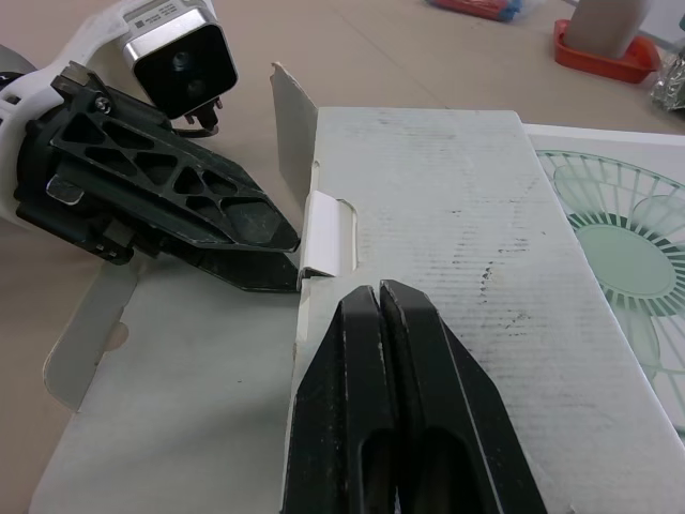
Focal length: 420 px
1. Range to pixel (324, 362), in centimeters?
6.9 centimeters.
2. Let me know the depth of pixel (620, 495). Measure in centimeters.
7.9 centimeters.
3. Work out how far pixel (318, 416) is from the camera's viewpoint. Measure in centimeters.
6.0 centimeters.
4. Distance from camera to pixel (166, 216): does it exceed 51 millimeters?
Yes.
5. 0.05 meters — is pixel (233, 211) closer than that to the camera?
No.
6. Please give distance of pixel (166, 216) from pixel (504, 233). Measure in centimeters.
9.9 centimeters.
